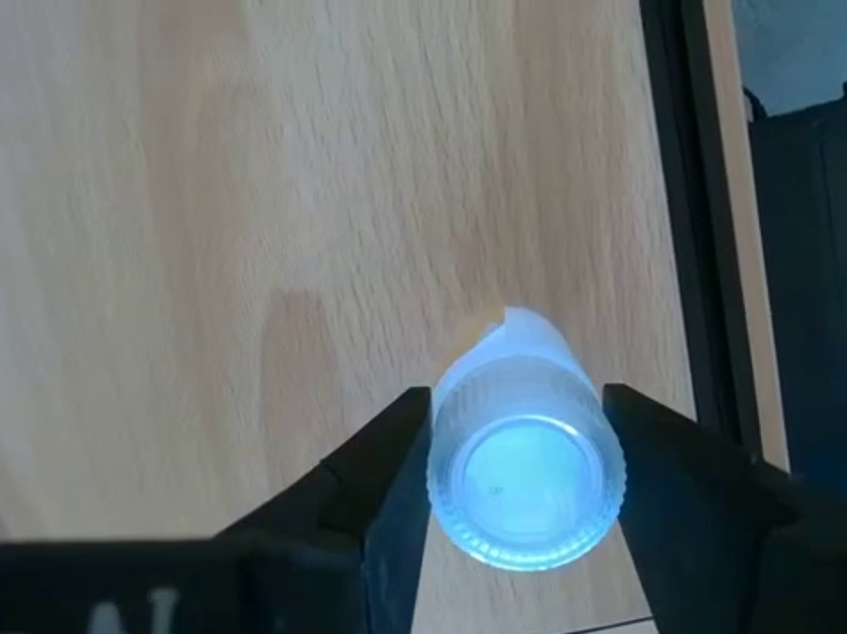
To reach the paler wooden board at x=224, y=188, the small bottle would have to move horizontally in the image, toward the left.
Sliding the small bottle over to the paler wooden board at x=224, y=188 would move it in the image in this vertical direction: up.
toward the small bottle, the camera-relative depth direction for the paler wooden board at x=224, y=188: closer
